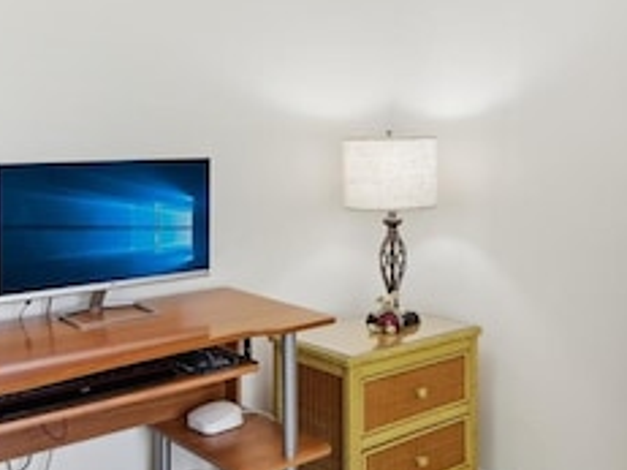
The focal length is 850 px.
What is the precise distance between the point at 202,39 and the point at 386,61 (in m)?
0.85

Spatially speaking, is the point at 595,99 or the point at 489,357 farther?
the point at 489,357

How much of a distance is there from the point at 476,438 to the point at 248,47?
1657 mm

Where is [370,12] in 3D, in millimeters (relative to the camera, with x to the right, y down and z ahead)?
(239, -919, 3426)

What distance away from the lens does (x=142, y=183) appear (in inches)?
106

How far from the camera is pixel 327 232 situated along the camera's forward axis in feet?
11.1

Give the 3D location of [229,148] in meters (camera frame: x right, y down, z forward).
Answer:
(-0.29, -0.32, 3.10)

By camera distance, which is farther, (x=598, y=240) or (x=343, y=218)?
(x=343, y=218)

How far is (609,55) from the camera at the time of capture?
2.68 m

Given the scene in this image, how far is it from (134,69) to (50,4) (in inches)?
12.8

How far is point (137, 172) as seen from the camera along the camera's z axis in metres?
2.68

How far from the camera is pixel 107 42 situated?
2801 mm

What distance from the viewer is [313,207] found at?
131 inches

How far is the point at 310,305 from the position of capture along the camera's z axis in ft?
11.1

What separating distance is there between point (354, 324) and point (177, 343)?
37.5 inches

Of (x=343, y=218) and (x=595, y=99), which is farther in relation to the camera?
(x=343, y=218)

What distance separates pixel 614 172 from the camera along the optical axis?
2.70 metres

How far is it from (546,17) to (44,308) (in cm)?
190

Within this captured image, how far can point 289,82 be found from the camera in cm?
323

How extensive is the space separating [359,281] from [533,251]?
2.55 feet

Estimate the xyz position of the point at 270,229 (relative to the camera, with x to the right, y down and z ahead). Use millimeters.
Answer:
(-146, -30, 3227)
